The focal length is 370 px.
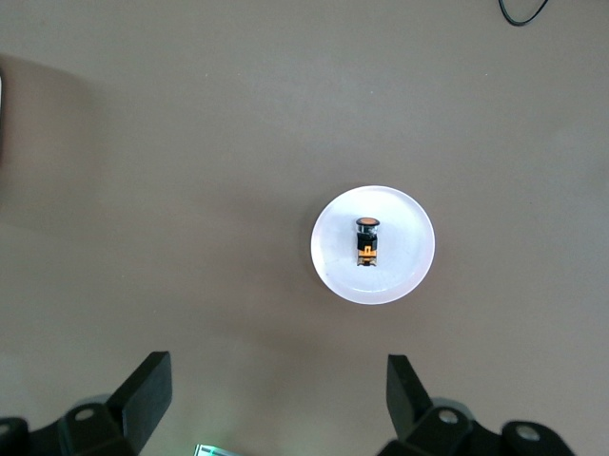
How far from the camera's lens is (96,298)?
61.6cm

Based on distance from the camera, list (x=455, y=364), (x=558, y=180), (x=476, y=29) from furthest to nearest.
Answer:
(x=455, y=364)
(x=558, y=180)
(x=476, y=29)

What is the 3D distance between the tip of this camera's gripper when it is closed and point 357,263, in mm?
397

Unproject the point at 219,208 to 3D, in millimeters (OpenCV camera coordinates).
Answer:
(-136, -33, 572)

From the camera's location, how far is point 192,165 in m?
0.561

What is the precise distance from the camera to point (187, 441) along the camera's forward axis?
0.666 metres

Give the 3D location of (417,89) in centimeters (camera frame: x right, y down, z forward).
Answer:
(15.6, -19.8, 51.9)

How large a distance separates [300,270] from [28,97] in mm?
491

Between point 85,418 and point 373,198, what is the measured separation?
19.20 inches

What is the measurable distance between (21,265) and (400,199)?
0.629 m

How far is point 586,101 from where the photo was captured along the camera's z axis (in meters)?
0.509

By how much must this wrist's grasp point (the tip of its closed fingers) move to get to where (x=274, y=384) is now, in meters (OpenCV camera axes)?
(-0.045, 0.207, 0.467)

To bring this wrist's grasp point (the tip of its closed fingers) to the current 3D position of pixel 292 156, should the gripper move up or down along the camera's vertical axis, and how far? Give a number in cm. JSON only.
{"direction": "up", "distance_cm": 16.9}

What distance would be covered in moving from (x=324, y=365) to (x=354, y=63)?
476mm

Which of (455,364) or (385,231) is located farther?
(455,364)

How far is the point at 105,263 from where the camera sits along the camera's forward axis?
602mm

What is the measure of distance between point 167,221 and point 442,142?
1.424 feet

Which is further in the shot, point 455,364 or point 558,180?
point 455,364

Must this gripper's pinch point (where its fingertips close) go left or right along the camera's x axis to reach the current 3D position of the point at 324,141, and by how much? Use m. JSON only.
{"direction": "right", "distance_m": 0.036}

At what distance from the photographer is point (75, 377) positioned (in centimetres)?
65.1

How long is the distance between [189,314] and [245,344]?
0.106 meters

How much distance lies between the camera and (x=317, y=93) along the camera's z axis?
20.80 inches

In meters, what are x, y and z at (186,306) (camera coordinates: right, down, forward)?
(-0.201, 0.128, 0.610)

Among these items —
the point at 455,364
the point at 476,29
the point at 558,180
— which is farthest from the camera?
the point at 455,364

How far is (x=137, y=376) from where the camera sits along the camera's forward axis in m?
0.128

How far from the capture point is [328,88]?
0.526 m

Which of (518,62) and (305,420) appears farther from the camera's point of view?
(305,420)
